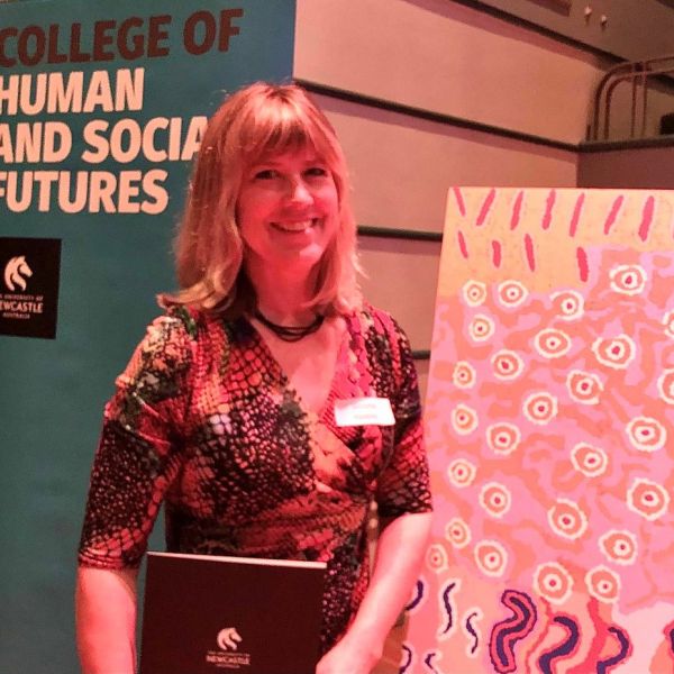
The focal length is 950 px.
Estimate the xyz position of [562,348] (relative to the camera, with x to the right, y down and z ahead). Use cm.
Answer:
(39, 2, 165)

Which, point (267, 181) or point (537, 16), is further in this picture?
point (537, 16)

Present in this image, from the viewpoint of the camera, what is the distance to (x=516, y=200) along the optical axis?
5.65ft

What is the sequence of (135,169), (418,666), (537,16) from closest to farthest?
(418,666)
(135,169)
(537,16)

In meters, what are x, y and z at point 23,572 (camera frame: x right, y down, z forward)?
(-0.85, 0.64, 2.56)

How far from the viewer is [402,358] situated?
160 centimetres

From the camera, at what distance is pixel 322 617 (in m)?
1.47

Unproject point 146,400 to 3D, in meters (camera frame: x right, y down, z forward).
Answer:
(-0.27, 0.09, 1.33)

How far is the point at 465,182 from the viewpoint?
2.75m

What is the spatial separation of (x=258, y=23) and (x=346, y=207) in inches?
34.8

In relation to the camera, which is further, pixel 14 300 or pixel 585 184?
pixel 585 184

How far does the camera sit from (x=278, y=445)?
55.0 inches

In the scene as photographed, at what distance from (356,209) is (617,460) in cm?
107

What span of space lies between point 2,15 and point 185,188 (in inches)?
31.1

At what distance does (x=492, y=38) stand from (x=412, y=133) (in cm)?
45

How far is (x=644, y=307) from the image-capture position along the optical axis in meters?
1.59

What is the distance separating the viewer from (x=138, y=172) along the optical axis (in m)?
2.39

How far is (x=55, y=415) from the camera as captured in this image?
2.53 meters

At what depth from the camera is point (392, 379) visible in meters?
1.56

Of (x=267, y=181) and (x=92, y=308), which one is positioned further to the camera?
(x=92, y=308)

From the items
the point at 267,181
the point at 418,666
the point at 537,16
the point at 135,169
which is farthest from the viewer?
the point at 537,16

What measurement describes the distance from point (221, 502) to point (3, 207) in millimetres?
1565

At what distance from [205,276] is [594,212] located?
2.27 ft
